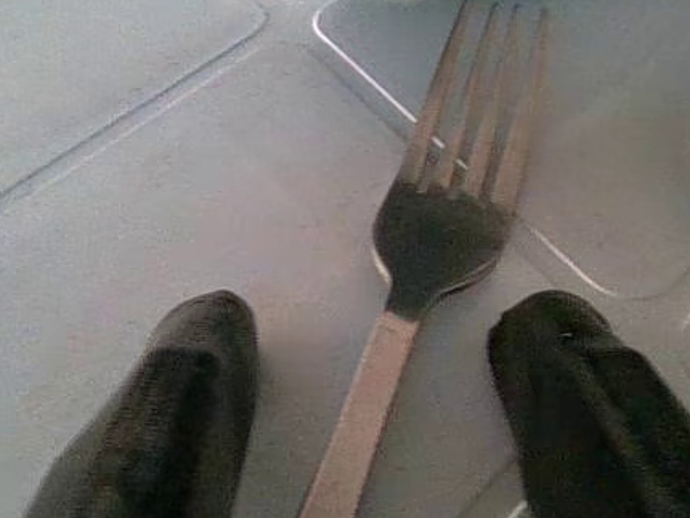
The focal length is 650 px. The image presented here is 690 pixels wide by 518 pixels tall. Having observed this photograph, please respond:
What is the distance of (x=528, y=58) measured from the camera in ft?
0.443

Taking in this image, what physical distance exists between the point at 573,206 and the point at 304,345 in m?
0.055

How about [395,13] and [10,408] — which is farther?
[395,13]

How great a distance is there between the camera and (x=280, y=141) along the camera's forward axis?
0.129 m

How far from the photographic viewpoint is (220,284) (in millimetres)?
111

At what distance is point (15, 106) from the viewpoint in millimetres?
139

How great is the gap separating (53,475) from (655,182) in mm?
109

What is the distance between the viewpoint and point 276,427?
99mm

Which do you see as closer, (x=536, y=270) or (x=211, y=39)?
(x=536, y=270)

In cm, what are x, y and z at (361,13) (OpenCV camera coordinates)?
(0.4, -5.5, 14.6)

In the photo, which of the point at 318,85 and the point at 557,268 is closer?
the point at 557,268

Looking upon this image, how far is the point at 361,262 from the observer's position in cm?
11.1

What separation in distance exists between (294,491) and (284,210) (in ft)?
0.167

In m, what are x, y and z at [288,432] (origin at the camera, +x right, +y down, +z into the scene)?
(-0.009, 0.027, 0.098)

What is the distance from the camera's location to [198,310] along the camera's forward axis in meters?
0.099

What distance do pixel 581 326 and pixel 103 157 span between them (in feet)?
0.313

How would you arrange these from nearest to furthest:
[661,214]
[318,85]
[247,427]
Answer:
1. [247,427]
2. [661,214]
3. [318,85]

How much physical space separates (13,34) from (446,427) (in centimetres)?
13.6

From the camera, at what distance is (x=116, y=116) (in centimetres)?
13.5

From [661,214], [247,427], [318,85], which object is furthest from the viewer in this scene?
[318,85]

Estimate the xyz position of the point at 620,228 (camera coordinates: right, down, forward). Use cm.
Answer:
(4.8, -0.5, 11.5)

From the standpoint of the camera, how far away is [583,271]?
0.110 metres

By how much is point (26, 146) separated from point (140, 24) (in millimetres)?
41
